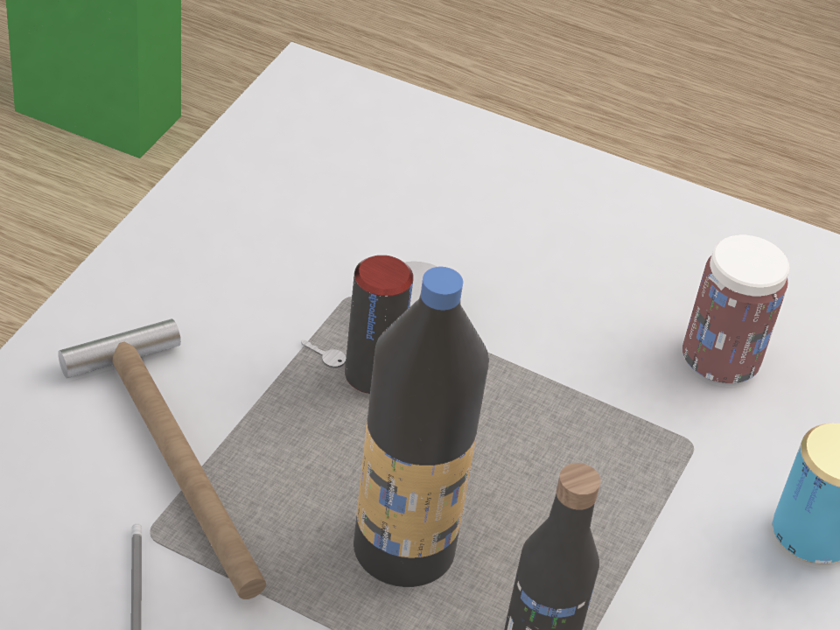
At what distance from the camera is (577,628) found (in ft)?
4.340

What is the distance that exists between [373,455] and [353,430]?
0.682ft

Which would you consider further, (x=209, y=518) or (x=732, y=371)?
(x=732, y=371)

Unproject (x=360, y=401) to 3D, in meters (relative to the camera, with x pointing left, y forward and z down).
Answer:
(0.056, 1.584, 0.080)

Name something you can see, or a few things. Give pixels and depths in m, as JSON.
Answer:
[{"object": "bottle", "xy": [420, 436], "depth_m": 1.305}, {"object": "jar", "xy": [736, 309], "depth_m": 1.577}]

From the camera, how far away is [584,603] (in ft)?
4.263

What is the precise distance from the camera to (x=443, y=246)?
175.4cm

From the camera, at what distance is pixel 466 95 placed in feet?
10.106

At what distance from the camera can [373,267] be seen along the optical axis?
1.519m

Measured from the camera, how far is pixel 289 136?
1.860m

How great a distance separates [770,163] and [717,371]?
1.466 m

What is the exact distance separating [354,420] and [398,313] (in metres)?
0.115

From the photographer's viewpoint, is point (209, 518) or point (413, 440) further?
point (209, 518)

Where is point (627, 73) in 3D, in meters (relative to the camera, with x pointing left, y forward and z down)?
(-0.387, 3.181, -0.451)

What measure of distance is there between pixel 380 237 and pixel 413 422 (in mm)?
488

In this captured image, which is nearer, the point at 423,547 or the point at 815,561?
the point at 423,547

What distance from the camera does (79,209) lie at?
108.49 inches

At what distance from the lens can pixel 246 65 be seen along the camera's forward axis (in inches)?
121.35
